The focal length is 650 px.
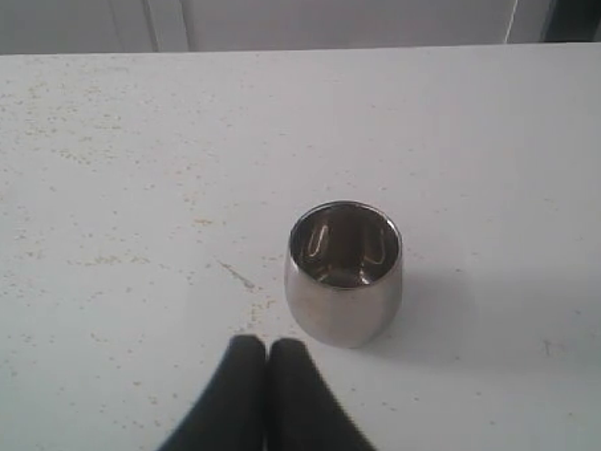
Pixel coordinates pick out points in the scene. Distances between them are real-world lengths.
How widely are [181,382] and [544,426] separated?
0.226 m

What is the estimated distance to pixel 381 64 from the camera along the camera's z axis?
25.40 inches

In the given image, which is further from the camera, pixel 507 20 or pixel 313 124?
pixel 507 20

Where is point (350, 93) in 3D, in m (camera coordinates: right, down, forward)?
(0.047, -0.124, 0.617)

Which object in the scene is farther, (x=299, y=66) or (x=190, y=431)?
(x=299, y=66)

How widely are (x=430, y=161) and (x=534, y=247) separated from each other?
112 millimetres

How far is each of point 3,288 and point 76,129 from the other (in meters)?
0.180

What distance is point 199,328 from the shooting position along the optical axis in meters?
0.456

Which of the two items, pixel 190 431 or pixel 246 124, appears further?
pixel 246 124

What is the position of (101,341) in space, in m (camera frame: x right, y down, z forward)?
(-0.139, 0.081, 0.452)

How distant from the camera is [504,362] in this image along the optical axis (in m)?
0.431

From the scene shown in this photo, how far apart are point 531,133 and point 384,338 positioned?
0.245 m

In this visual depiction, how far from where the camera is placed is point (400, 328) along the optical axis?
450mm

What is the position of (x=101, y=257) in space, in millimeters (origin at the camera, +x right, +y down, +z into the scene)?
(-154, 25, 500)

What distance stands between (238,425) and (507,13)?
3.233 feet

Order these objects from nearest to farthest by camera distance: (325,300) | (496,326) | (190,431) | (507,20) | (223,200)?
(190,431)
(325,300)
(496,326)
(223,200)
(507,20)

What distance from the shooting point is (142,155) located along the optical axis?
574mm

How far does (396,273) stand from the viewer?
401mm

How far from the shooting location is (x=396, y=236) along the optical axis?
40.6cm

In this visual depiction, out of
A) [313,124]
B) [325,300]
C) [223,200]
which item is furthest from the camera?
[313,124]

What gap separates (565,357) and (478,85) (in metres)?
0.282

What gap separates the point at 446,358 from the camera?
43.4cm

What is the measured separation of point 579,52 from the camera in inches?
25.27
